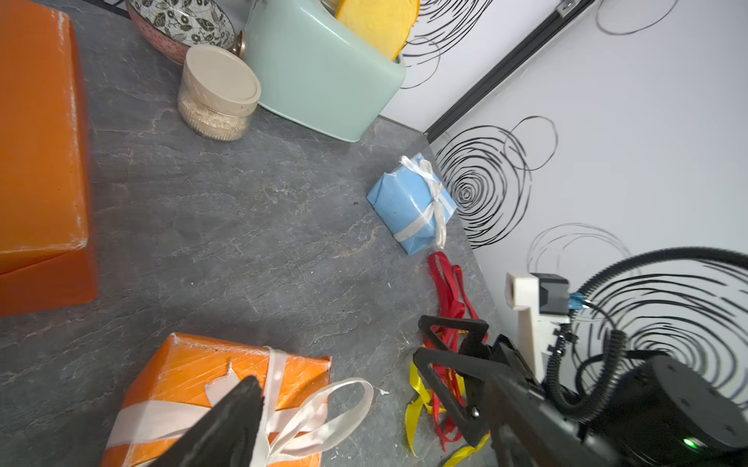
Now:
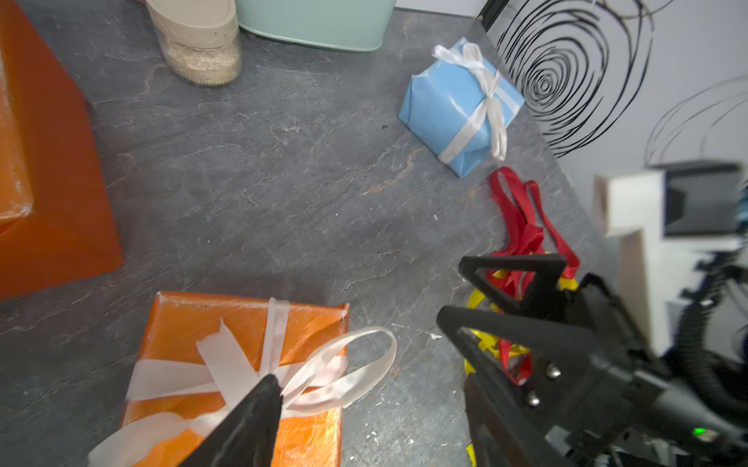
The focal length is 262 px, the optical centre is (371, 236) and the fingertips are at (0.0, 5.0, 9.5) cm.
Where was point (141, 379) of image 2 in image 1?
[147, 420]
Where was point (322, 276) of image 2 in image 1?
[294, 329]
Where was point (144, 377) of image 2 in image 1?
[151, 419]
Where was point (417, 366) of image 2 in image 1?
[367, 419]
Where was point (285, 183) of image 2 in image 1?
[270, 238]
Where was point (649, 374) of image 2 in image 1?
[535, 391]
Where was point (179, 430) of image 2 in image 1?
out of view
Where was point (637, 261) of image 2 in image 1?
[528, 326]
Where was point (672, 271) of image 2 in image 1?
[543, 334]
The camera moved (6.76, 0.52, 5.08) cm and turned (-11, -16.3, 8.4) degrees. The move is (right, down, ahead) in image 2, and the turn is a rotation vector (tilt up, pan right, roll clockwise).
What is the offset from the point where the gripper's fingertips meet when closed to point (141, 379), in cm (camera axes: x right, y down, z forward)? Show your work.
In image 1: (147, 420)
Lens distortion: small
With the camera's turn undone = (147, 420) rotated by (11, 16.3, -8.4) degrees = (285, 351)
Parallax in x = 285 - 141 = 144 px
Pixels from centre = 285 - 371 = -86 px
Depth = (focal length * move right - pixels from centre * move ahead) / parallax = (262 * 6.76 - (-86) * 5.08) / 144 = (1771.12 - (-436.88)) / 144 = 2208 / 144 = 15.3 cm
Right of the camera ~ -13.5 cm
Down from the camera ~ 7.9 cm
Offset = (right, down, depth) - fingertips = (-13.5, 7.9, 15.3) - (0.0, 5.0, 9.5) = (-13.5, 2.9, 5.8) cm
Between the fingers? no
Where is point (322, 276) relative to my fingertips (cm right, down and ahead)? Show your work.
In image 1: (294, 329)
Lens distortion: small
With the camera's turn undone = (294, 329) rotated by (11, 16.3, -8.4) degrees = (382, 277)
Parallax in x = 382 - 322 = 60 px
Pixels from centre = 382 - 371 = 11 px
Depth = (focal length * move right - pixels from centre * move ahead) / parallax = (262 * 6.76 - 11 * 5.08) / 60 = (1771.12 - 55.88) / 60 = 1715.24 / 60 = 28.6 cm
Right of the camera ~ -5.3 cm
Down from the camera ~ 4.2 cm
Offset = (right, down, depth) - fingertips = (-5.3, 4.2, 28.6) - (0.0, 5.0, 9.5) = (-5.3, -0.8, 19.1) cm
Between the fingers? no
